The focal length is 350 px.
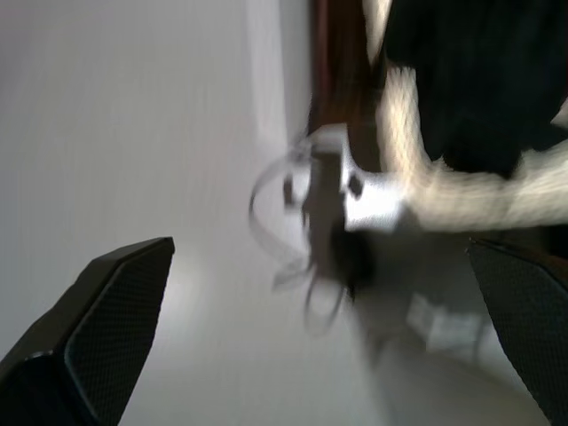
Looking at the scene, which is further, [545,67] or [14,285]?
[14,285]

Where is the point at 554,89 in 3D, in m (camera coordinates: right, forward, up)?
(0.186, 0.235, 0.087)

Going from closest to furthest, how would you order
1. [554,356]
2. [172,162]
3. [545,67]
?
[554,356] < [545,67] < [172,162]

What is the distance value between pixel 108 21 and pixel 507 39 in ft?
1.875

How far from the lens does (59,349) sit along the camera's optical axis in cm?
6.3

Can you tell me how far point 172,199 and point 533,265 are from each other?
1.731ft

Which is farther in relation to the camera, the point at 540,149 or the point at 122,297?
the point at 540,149

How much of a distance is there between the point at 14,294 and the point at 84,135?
0.305 metres

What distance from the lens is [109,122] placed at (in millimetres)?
562

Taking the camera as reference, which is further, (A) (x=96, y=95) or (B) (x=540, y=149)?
(A) (x=96, y=95)

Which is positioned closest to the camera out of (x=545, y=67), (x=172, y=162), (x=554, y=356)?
(x=554, y=356)

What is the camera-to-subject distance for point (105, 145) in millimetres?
565

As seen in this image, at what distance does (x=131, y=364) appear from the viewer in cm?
8.6

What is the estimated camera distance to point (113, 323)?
0.258 ft

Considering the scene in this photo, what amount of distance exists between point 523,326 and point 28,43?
0.754m

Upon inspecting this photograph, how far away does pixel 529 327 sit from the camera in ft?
0.291

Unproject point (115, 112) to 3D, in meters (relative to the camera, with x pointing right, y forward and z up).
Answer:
(-0.271, 0.560, 0.168)

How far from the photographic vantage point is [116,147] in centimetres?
56.3

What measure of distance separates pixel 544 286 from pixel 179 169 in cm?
52.9

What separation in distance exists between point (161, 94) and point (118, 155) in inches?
4.78

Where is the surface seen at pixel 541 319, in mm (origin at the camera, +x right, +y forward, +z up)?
(63, 84, -26)

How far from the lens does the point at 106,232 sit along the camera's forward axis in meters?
0.572

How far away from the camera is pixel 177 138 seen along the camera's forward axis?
550 millimetres
